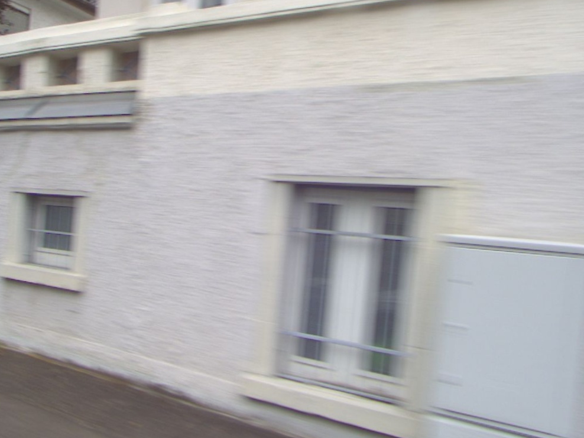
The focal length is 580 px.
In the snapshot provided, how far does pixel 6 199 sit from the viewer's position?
5803 mm

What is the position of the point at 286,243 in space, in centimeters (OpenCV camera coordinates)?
(-4, 17, 425)

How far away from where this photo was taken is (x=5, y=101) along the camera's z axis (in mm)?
6056

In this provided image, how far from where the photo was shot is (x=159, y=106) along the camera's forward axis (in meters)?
4.86

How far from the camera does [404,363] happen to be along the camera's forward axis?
389 centimetres

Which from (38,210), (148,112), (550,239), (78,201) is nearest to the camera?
(550,239)

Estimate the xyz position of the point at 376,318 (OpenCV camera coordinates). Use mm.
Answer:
(619, 704, 4247)

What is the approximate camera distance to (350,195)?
13.8ft

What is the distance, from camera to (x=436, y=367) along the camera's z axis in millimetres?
3305

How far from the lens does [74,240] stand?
546cm

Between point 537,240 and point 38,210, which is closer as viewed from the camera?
point 537,240

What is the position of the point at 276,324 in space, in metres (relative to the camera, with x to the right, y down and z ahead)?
(-0.11, 0.74, 4.21)

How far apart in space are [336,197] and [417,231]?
647mm

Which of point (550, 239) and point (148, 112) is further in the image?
point (148, 112)

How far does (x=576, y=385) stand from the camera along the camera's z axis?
2.94 meters

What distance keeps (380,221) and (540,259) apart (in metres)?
1.22

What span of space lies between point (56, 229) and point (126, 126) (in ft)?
4.41

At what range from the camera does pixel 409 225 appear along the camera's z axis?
3.89m

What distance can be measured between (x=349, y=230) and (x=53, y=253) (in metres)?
3.13

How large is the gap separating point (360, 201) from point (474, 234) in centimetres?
87

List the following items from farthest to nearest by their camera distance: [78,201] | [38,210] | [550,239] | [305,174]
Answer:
[38,210], [78,201], [305,174], [550,239]

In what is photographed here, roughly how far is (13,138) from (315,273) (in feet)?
11.4

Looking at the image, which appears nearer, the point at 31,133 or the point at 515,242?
the point at 515,242
